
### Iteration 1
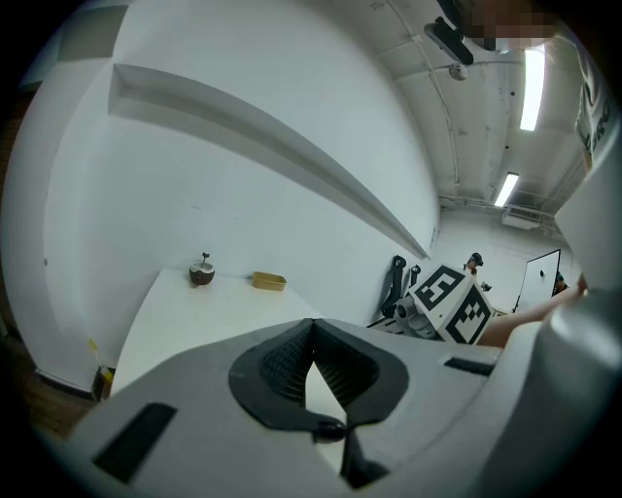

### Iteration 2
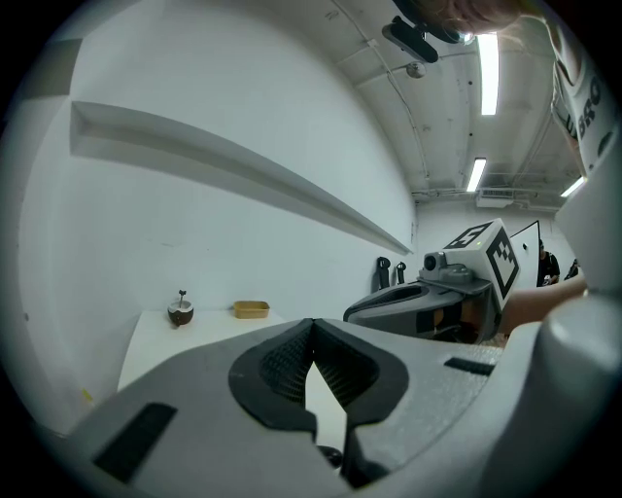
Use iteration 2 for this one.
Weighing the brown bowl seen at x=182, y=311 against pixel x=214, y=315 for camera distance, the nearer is the brown bowl seen at x=182, y=311.
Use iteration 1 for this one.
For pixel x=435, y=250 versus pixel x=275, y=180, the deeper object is pixel x=435, y=250.
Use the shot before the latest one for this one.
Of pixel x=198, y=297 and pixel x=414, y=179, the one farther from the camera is pixel x=414, y=179.
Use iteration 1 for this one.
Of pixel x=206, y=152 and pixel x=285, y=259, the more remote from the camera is pixel x=285, y=259.
